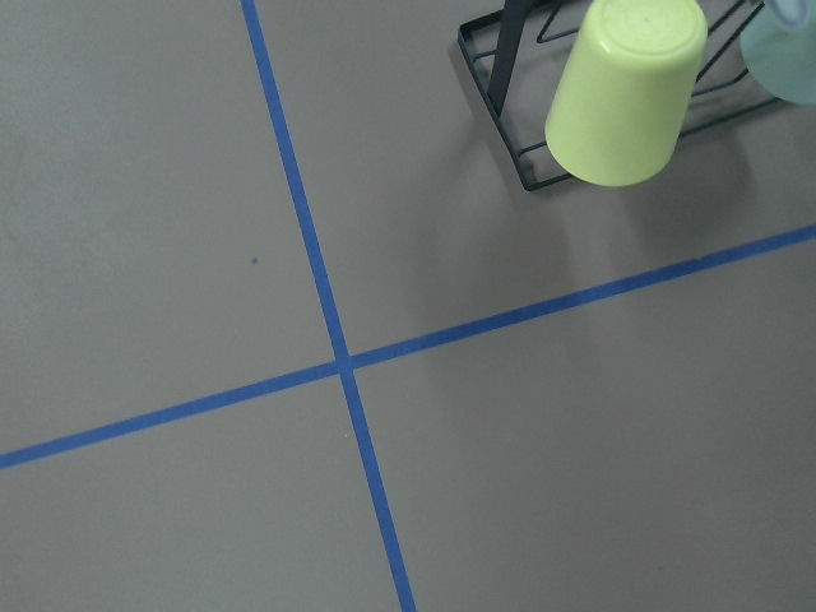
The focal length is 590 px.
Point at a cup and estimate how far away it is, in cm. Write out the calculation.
Position in the image: (621, 98)
Opposite edges: (567, 66), (688, 106)
Size in the image = √((688 − 567)² + (106 − 66)²) = 127 px
Actual size ≈ 6.4 cm
Distance = focal length × actual size ÷ size in the image = 590 × 6.4 ÷ 127 = 29.7 cm
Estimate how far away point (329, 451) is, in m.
0.426
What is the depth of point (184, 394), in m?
0.432
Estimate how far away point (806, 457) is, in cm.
41.8
